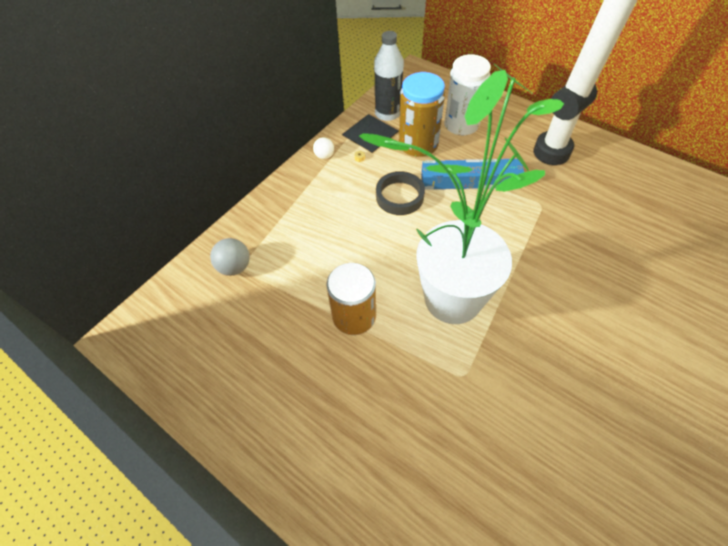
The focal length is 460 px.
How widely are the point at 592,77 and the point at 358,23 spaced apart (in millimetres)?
1966

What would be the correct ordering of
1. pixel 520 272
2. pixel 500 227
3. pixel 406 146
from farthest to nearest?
pixel 500 227, pixel 520 272, pixel 406 146

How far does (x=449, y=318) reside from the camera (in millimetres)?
749

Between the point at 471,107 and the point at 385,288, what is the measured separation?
404 mm

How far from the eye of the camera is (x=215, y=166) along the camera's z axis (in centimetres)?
118.0

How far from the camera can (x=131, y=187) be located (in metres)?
1.01

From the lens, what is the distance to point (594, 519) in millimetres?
611

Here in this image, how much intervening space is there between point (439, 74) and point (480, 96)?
0.76 m

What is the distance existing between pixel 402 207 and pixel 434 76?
0.860ft

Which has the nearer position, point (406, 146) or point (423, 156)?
point (406, 146)

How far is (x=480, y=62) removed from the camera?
92.2 cm

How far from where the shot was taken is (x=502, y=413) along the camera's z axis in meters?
0.69

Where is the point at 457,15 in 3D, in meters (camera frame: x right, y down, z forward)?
(0.226, -0.626, 1.128)

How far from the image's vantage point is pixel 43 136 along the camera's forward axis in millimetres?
808

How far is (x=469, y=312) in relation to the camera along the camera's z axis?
0.72m

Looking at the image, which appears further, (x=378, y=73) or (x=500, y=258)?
(x=378, y=73)

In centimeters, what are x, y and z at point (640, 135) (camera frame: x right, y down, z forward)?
(63.0, -31.4, 106.0)
